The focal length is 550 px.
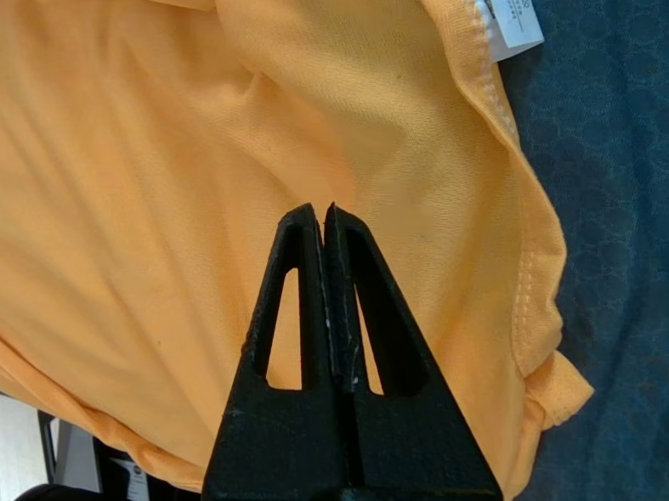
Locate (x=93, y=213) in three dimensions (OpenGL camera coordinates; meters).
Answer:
(-0.095, 0.015, -0.209)

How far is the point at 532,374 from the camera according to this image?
162mm

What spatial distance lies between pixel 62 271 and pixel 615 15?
21.8cm

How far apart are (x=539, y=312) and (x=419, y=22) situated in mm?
83

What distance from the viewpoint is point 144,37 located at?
18.7 cm

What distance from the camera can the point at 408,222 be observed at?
167 millimetres

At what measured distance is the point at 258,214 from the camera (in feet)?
0.638

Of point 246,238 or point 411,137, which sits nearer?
point 411,137

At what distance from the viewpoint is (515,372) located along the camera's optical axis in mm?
159

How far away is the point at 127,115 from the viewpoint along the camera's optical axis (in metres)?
0.196

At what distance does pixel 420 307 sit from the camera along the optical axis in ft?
0.570

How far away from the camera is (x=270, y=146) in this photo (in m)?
0.180

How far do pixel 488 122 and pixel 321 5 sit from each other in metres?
0.057

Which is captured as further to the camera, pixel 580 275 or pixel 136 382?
pixel 136 382

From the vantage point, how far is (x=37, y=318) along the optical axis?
0.243 m

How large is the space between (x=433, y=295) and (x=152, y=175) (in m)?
0.108

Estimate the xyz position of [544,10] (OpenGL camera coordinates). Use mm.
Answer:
(54, 63, -148)

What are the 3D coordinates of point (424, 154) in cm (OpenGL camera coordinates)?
(2.5, 2.7, -15.9)

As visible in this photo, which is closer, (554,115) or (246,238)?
(554,115)

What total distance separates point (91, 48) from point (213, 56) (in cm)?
5.3

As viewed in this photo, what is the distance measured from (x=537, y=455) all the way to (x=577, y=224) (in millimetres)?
82
